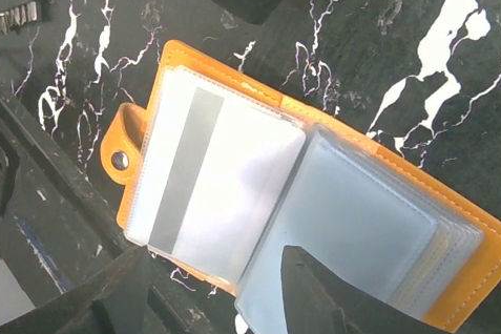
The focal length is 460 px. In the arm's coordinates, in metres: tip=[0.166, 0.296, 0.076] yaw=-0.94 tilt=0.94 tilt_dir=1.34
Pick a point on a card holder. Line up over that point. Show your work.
Card holder: at (499, 251)
Where the gripper would land: (292, 224)
Error right in the picture ≈ 0.071 m
Error up in the picture ≈ 0.003 m
Picture right, in the arm's axes = (cos(yaw), sin(yaw)) = (cos(-0.94), sin(-0.94)) = (0.590, -0.808)
Picture up, in the arm's axes = (-sin(yaw), cos(yaw)) = (0.808, 0.590)
Move = error right * picture right + error up * picture up = 0.071 * (0.590, -0.808) + 0.003 * (0.808, 0.590) = (0.044, -0.056) m
Goal = tip + move = (0.166, 0.296) + (0.044, -0.056) = (0.210, 0.240) m
Distance to move = sqrt(0.044^2 + (-0.056)^2) = 0.071 m
Already lined up (within 0.02 m)? 0.071 >= 0.02, so no
